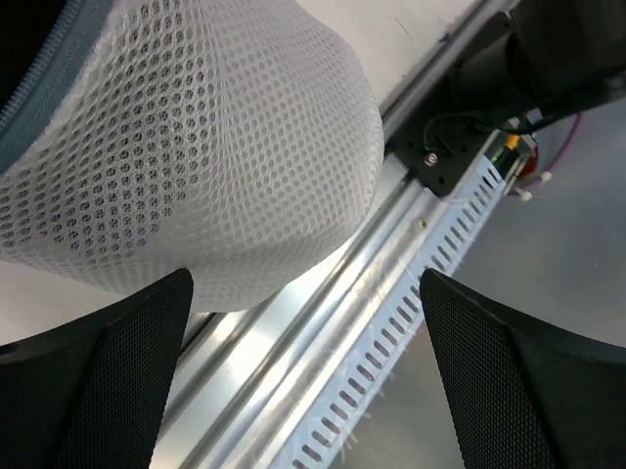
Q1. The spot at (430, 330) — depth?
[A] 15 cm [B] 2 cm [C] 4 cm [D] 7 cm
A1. A

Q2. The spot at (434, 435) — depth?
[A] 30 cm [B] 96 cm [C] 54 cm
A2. A

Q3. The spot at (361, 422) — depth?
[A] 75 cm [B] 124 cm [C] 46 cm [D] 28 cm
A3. D

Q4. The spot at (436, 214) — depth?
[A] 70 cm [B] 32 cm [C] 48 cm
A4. B

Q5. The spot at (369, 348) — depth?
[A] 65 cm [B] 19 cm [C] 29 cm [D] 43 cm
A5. C

